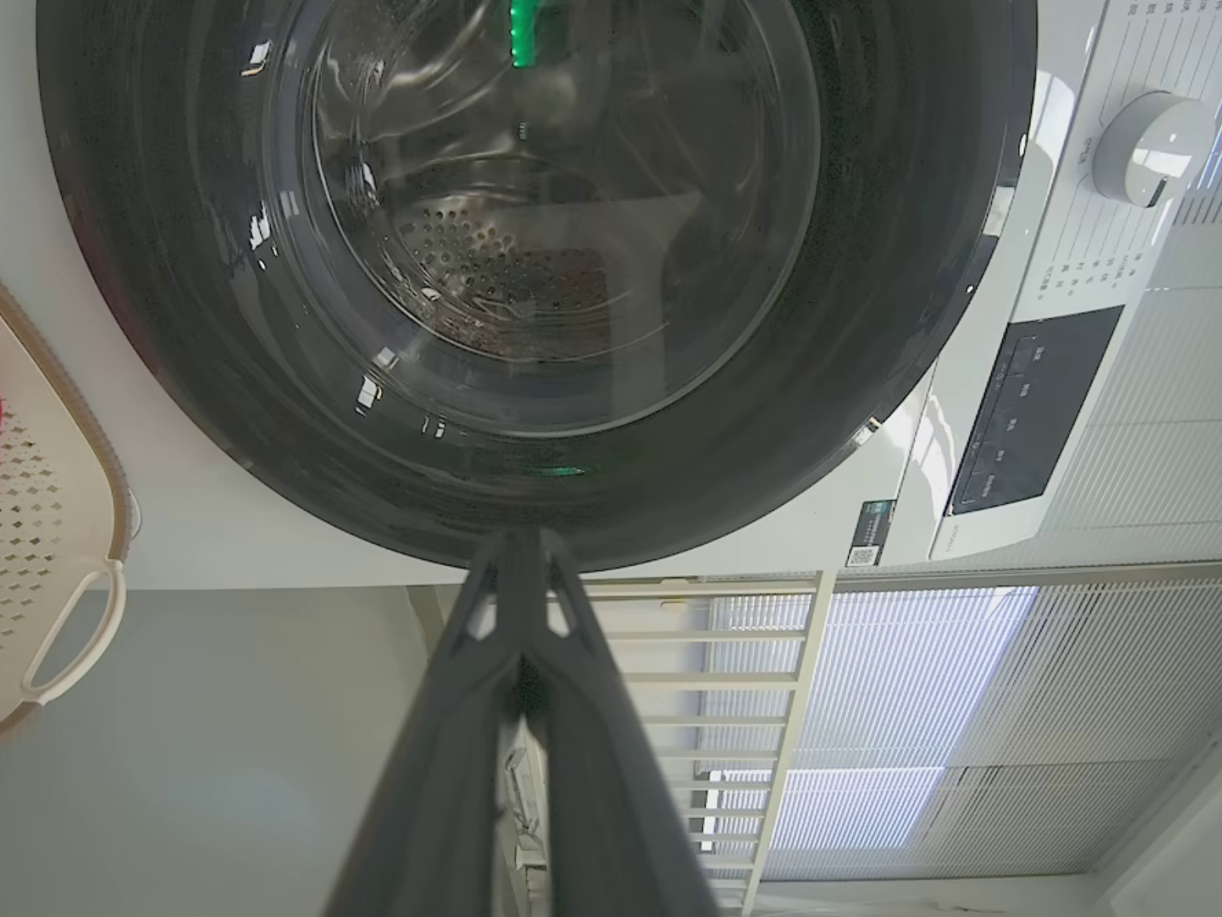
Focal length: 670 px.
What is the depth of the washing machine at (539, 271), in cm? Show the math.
Real span: about 65.0 cm
Edge pixels: (90, 271), (1149, 271)
Span in the image = 1149 - 90 = 1059 px
Depth = focal length * real span / span in the image = 670 * 65.0 / 1059 = 41.1 cm
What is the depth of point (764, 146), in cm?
35.8
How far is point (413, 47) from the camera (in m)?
0.373
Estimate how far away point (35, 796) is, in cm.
57.6
